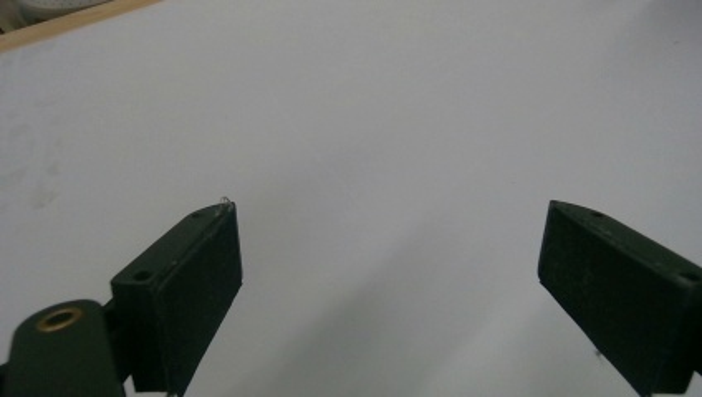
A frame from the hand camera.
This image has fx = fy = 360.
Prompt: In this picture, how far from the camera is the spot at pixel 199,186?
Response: approx. 7.6 in

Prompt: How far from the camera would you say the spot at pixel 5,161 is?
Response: approx. 8.2 in

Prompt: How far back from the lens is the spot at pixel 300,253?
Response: approx. 6.6 in

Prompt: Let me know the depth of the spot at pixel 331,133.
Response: approx. 8.5 in

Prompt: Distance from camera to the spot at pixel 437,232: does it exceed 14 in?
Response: no

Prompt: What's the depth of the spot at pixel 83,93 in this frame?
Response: approx. 9.7 in

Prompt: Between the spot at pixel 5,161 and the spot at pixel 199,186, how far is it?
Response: approx. 4.8 in

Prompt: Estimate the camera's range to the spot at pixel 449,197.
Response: approx. 7.2 in

